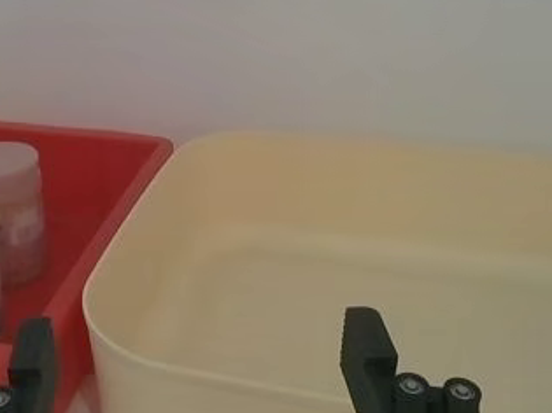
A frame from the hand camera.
**How far away does the spot at (412, 91) sit from the point where this was shot, in cm?**
46.9

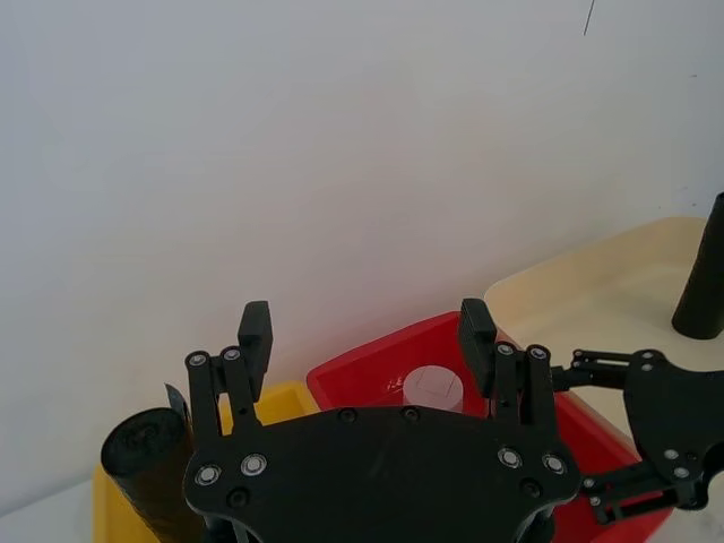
**How far away does the spot at (317, 337) sit from the point where this was shot, in cm?**
47.0

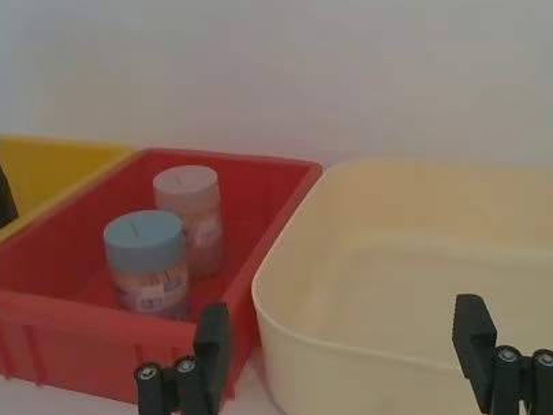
**How far away does the spot at (119, 243) sit from the point where this was shot, in cm?**
33.6

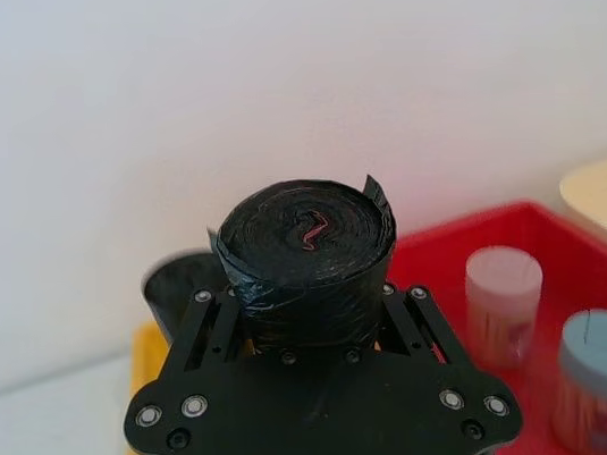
**How far away does the spot at (379, 334) sit from the point where this was shot, in cm?**
15.1

